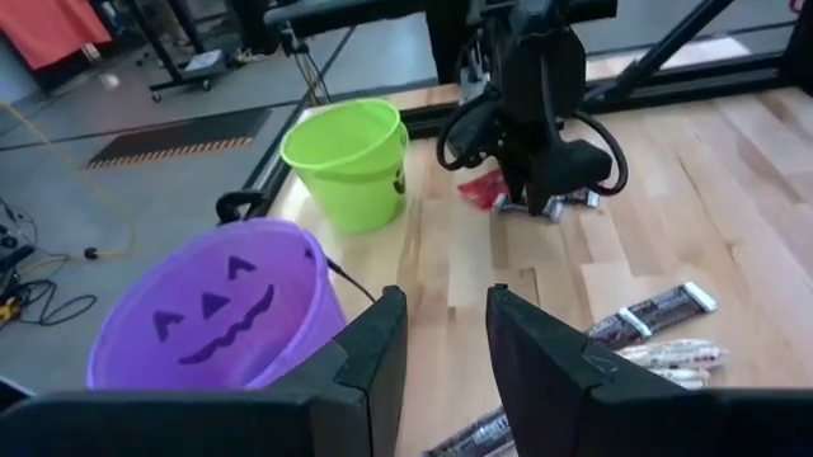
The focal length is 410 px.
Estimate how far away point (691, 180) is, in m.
0.456
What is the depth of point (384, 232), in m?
0.510
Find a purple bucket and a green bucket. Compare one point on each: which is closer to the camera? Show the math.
Purple bucket: pixel (230, 312), depth ≈ 39.3 cm
Green bucket: pixel (346, 145), depth ≈ 56.1 cm
Compare the depths: 39.3 < 56.1
Closer: purple bucket
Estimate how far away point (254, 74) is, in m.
3.846
